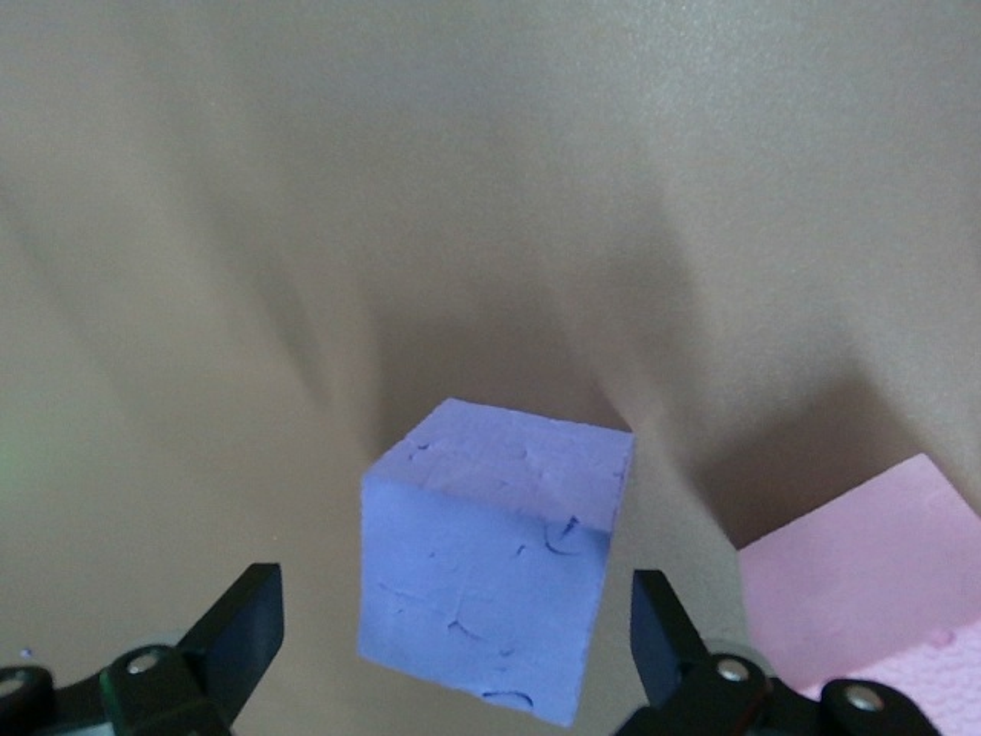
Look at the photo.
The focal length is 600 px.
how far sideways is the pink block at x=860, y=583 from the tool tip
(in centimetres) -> right: 9.6 centimetres
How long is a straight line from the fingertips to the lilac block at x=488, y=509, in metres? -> about 0.040 metres
